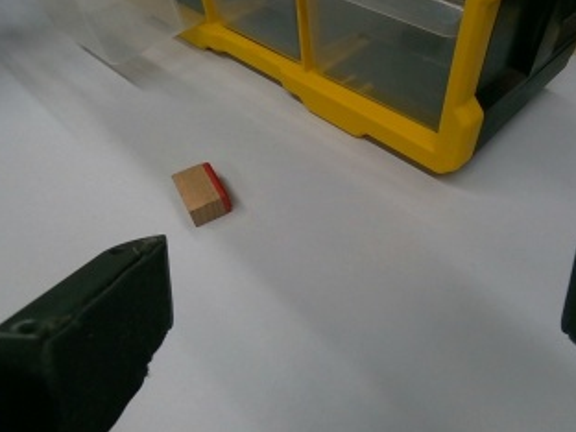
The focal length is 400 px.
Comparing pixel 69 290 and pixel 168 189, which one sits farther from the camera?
pixel 168 189

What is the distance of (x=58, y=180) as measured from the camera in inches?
11.31

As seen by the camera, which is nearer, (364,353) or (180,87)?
(364,353)

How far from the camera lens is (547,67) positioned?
245 mm

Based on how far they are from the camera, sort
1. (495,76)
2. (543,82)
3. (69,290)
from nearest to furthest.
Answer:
(69,290), (495,76), (543,82)

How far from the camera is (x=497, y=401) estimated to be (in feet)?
0.524

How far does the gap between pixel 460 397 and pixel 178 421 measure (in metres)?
0.121

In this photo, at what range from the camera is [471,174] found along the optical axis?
0.244m

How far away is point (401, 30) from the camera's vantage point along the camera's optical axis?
0.215 m

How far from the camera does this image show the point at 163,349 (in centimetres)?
19.8

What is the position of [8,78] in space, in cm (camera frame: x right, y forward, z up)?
(-24.9, 38.2, 12.3)

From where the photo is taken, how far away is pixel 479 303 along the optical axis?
0.188 metres

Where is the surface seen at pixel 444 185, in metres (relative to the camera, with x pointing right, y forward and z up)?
(0.097, 0.241, 0.019)

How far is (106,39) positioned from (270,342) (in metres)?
0.265

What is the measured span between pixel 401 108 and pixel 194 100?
0.556ft

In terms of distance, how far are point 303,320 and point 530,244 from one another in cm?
12.9

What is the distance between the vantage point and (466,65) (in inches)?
7.34

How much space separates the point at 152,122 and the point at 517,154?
26.4 centimetres

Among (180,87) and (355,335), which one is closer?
(355,335)

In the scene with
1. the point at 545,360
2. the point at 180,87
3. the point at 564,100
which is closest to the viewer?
the point at 545,360

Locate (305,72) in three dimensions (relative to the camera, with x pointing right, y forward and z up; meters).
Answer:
(0.013, 0.296, 0.105)

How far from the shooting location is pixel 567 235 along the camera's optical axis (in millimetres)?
206

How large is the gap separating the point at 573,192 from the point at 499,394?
0.136m
